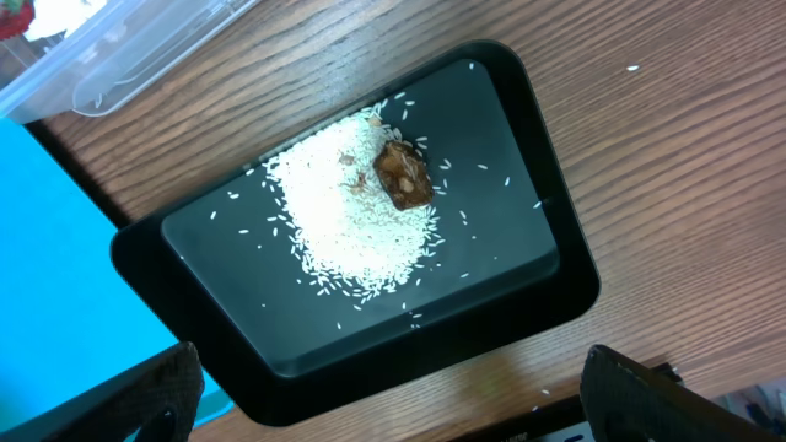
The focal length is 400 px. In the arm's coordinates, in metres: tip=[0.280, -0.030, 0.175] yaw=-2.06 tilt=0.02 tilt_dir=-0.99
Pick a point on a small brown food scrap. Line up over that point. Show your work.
Small brown food scrap: pixel (399, 166)
Spot straight below the gripper: (388, 171)
Error right in the image: about 0.006 m
Error up in the image: about 0.003 m
Image right, in the arm's axes = (cos(yaw), sin(yaw)) = (cos(-2.06), sin(-2.06)) = (-0.470, -0.883)
Image up, in the arm's axes = (-sin(yaw), cos(yaw)) = (0.883, -0.470)
Move = error right * image right + error up * image up = 0.006 * (-0.470, -0.883) + 0.003 * (0.883, -0.470) = (0.000, -0.007) m
Target = tip + move = (0.280, -0.030) + (0.000, -0.007) = (0.280, -0.037) m
Length of the move = sqrt(0.000^2 + (-0.007)^2) = 0.007 m
Lined up before moving (within 0.02 m)? 0.007 < 0.02, so yes
